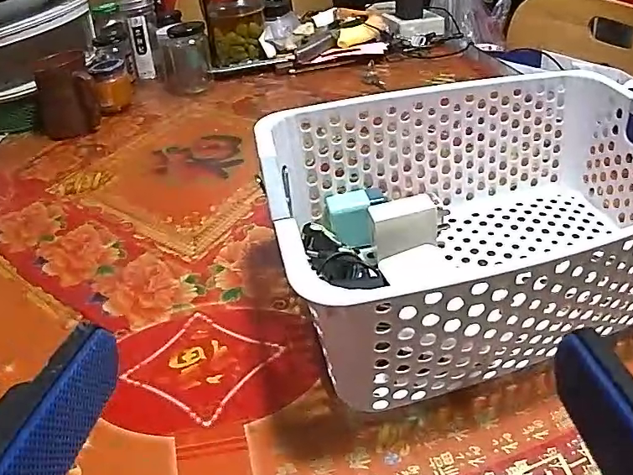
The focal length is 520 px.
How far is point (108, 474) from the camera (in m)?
0.265
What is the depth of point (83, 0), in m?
0.769
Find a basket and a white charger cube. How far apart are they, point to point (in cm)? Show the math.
Basket: at (571, 227), depth ≈ 42.9 cm
White charger cube: at (399, 222), depth ≈ 39.2 cm
Gap across the image ≈ 16.4 cm
Depth gap = 42.9 − 39.2 = 3.7 cm
Straight-line distance = √(gap across the image² + depth gap²) = √(16.4² + 3.7²) = 16.8 cm
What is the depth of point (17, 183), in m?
0.594
